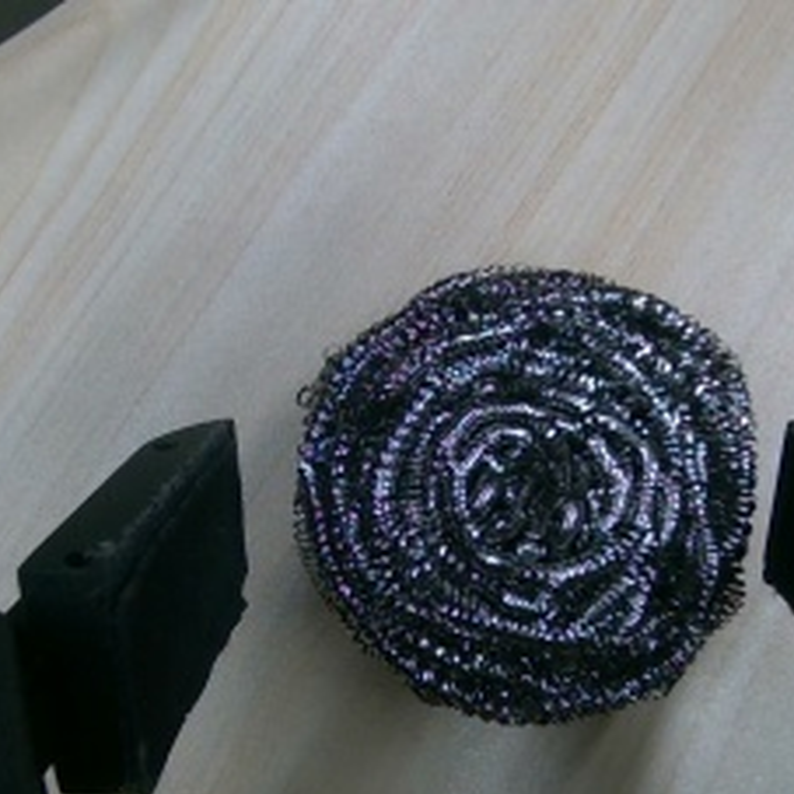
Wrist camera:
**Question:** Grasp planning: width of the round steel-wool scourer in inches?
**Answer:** 2.2

